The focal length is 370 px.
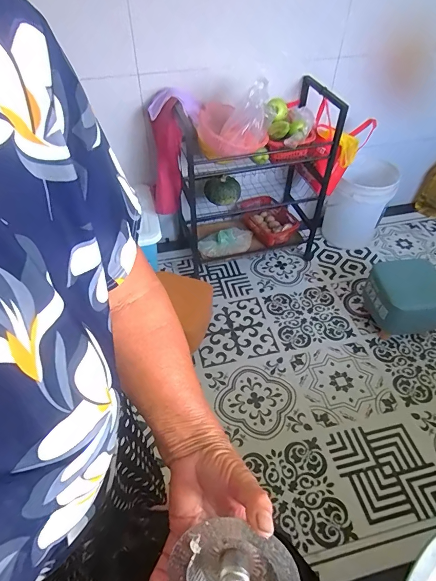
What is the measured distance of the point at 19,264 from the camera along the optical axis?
0.641 ft

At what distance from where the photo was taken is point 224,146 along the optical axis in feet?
4.307

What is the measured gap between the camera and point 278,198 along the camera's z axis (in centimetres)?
173.1

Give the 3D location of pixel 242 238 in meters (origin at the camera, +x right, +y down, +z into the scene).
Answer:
(0.115, -0.248, 1.739)

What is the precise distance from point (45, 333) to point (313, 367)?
1351 millimetres

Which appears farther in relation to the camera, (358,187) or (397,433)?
(358,187)

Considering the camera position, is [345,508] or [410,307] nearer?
[345,508]

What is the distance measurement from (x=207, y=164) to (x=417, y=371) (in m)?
1.169

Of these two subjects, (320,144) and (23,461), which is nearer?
(23,461)

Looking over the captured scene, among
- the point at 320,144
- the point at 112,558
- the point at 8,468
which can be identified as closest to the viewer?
the point at 8,468

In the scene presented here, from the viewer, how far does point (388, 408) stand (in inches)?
52.16

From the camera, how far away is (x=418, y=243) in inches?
75.58

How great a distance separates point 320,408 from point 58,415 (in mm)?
1249

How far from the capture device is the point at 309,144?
1.384m

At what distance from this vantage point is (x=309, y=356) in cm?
148.6

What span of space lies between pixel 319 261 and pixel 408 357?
0.614 m

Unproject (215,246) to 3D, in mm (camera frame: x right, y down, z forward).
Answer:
(-11, -211, 1752)

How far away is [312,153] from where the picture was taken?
4.881 ft

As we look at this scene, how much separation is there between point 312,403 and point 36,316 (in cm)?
128.0

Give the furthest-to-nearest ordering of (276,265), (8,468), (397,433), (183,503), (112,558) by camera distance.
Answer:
(276,265)
(397,433)
(112,558)
(183,503)
(8,468)

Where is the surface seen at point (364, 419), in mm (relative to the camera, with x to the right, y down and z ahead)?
(521, 457, 1294)

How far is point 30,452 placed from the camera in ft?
0.710

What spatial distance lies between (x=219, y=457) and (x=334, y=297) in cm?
147.3
